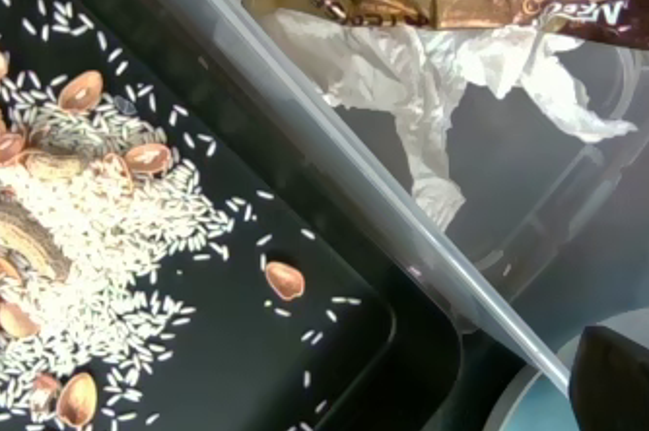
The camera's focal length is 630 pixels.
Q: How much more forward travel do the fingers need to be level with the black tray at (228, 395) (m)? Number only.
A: 0.124
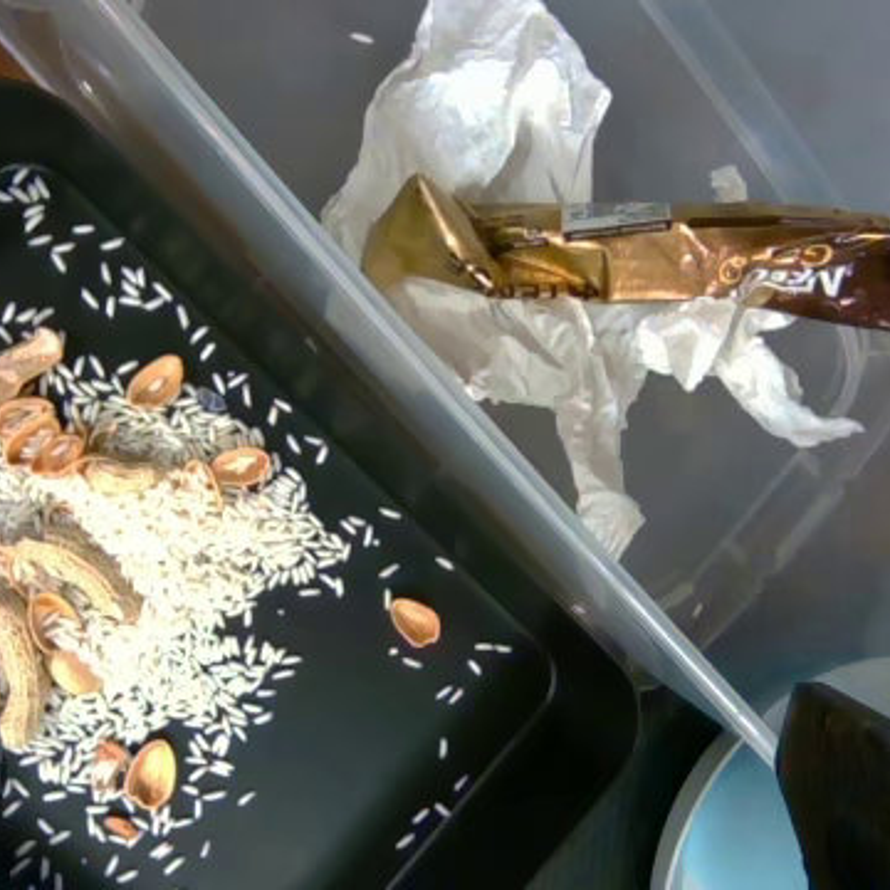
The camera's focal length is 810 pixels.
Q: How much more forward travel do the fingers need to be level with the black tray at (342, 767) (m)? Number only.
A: 0.125
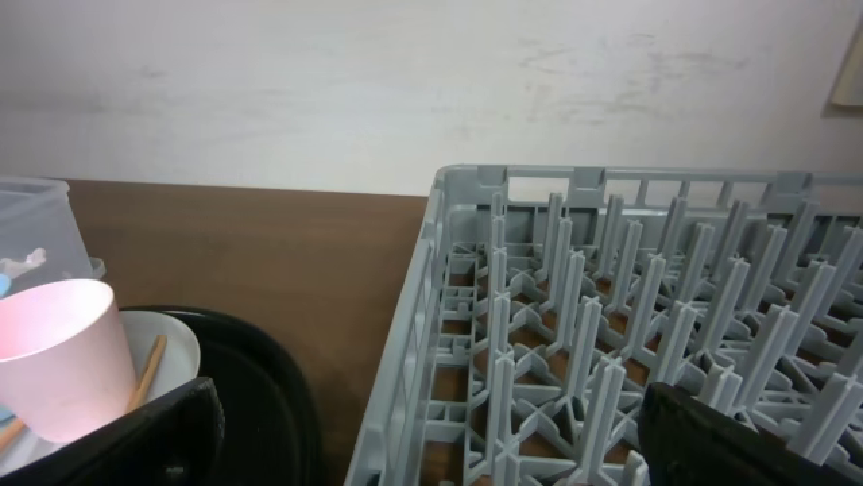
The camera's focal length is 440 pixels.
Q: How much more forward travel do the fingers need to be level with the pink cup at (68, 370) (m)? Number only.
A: 0.129
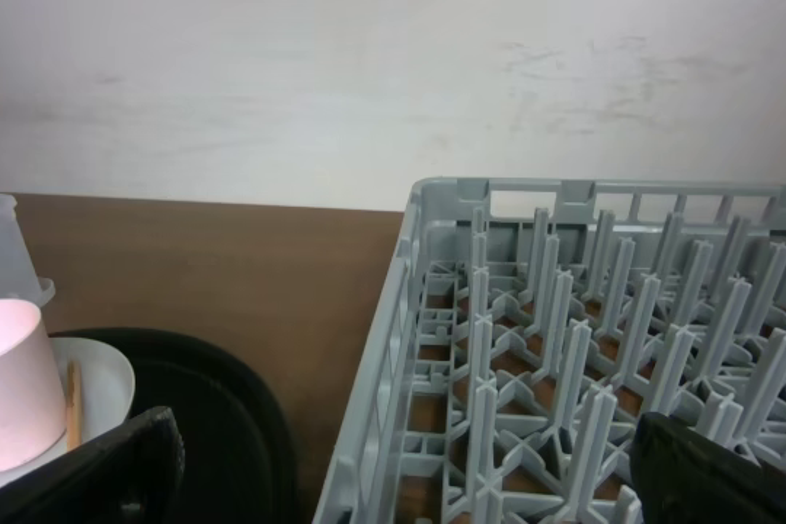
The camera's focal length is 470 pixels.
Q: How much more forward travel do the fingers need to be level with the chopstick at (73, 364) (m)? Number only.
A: 0.220
